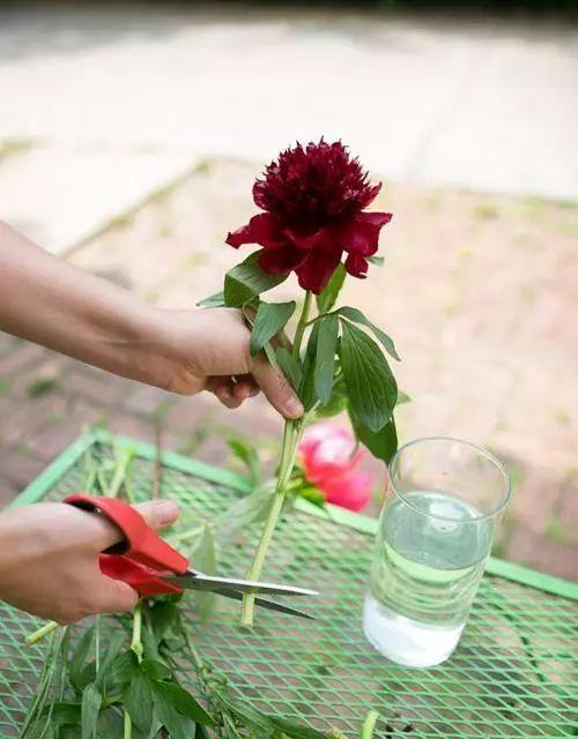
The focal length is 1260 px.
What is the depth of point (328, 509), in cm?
114.5
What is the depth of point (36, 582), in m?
0.903
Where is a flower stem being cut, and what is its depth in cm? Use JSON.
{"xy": [280, 484], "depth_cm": 99.6}
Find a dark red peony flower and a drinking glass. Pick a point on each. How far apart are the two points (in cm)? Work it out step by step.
Dark red peony flower: pixel (313, 215), depth ≈ 87.1 cm
Drinking glass: pixel (432, 549), depth ≈ 98.1 cm
Difference across the image ≈ 26.4 cm
Depth difference = 98.1 − 87.1 = 11.0 cm
Distance = √(difference across the image² + depth difference²) = √(26.4² + 11.0²) = 28.6 cm
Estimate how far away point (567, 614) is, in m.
1.056
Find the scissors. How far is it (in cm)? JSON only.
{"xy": [167, 562], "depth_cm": 95.7}
